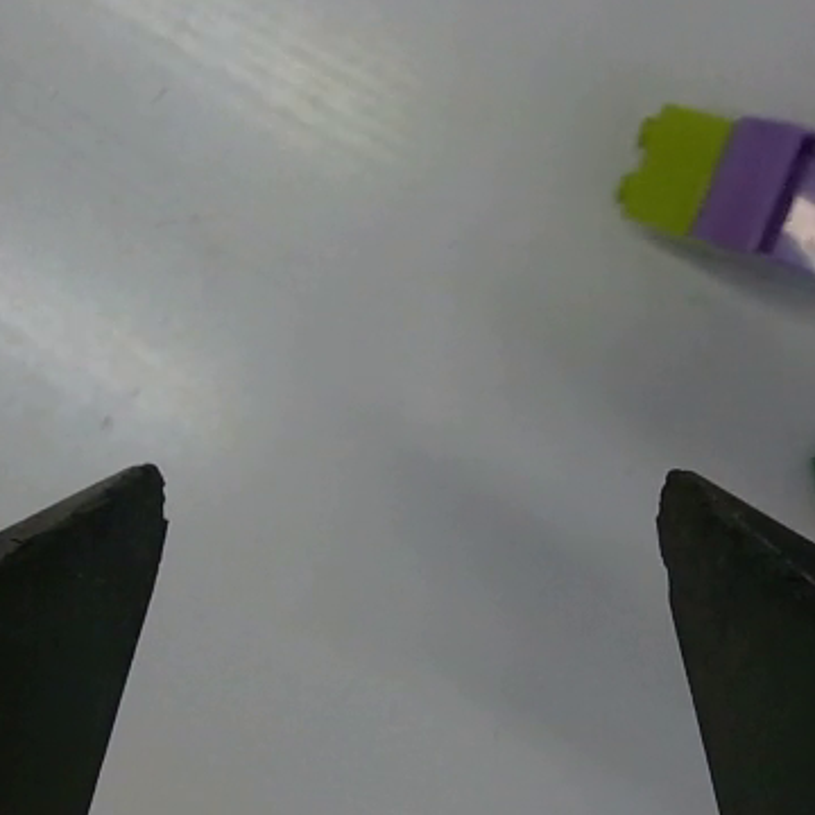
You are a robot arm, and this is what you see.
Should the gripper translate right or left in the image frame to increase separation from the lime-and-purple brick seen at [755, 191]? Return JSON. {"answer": "left"}
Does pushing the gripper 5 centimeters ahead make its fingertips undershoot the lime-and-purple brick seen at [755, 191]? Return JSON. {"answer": true}
